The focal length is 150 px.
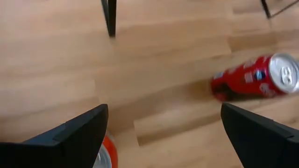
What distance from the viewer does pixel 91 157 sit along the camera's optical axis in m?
0.08

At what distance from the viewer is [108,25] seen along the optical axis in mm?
245

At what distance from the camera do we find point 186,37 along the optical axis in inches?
12.57

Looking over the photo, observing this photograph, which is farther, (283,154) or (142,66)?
(142,66)

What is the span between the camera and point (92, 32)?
275 mm

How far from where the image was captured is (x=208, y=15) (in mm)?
344

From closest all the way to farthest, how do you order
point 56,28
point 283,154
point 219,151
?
1. point 283,154
2. point 56,28
3. point 219,151

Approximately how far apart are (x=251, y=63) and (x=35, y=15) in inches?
14.18

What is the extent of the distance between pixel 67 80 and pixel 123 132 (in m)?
0.13

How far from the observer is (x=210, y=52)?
32.6 cm

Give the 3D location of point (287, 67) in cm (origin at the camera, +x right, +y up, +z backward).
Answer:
(18.5, 2.4, -20.2)

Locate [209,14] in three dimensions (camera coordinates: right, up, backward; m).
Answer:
(0.137, 0.162, -0.345)

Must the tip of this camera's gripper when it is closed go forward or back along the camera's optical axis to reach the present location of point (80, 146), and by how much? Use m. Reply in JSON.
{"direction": "back", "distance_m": 0.037}

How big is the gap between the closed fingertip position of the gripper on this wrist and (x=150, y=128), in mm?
169

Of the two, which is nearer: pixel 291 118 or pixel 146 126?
pixel 146 126

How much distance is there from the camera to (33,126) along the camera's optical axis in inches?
8.97

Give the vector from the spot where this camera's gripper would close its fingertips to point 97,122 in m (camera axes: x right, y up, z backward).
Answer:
(-0.041, -0.003, 0.020)

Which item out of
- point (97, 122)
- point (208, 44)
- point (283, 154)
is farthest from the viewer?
point (208, 44)

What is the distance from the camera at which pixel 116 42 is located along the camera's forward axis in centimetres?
28.2

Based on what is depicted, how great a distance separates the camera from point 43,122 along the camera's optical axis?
232 millimetres

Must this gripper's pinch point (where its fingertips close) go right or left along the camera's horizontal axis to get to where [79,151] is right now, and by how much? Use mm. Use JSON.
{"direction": "left", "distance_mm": 44}

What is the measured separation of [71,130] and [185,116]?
245mm

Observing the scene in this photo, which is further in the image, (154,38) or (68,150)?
(154,38)

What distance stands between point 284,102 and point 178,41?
28.8 centimetres

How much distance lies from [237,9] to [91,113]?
0.42 meters

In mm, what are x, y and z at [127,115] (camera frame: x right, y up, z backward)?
(-40, -52, -263)

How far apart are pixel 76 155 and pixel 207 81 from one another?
28.8 cm
